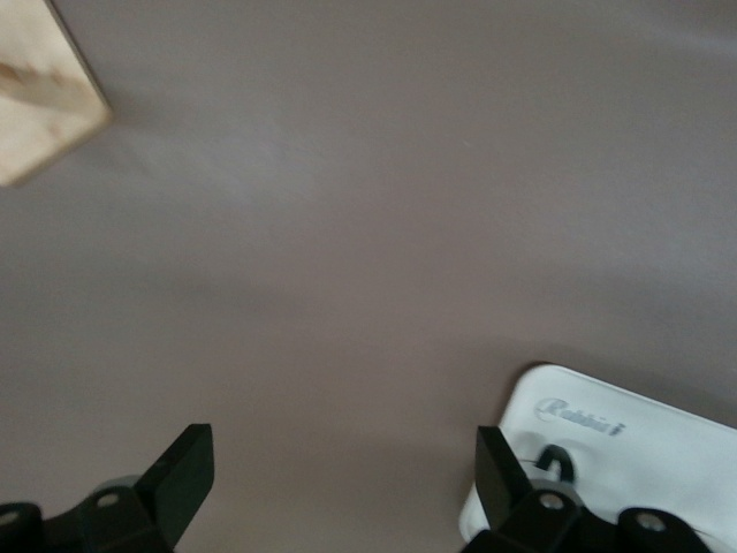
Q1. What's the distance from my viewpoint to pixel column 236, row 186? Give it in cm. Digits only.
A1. 46.8

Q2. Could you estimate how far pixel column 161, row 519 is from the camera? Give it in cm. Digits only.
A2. 11.7

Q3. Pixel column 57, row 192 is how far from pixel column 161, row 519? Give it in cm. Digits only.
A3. 50.7

